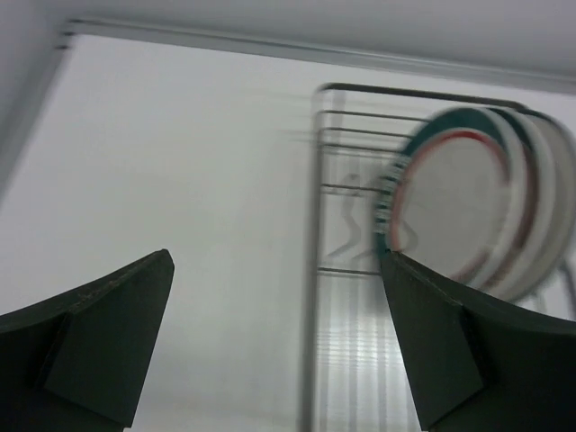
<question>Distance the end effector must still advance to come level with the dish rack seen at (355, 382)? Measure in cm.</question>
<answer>Still 2.4 centimetres.</answer>
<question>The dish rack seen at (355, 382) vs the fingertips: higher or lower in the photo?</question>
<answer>In the photo, the dish rack seen at (355, 382) appears lower than the fingertips.</answer>
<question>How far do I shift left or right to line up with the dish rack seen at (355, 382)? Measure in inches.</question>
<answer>Estimate: 3.0 inches to the right.</answer>
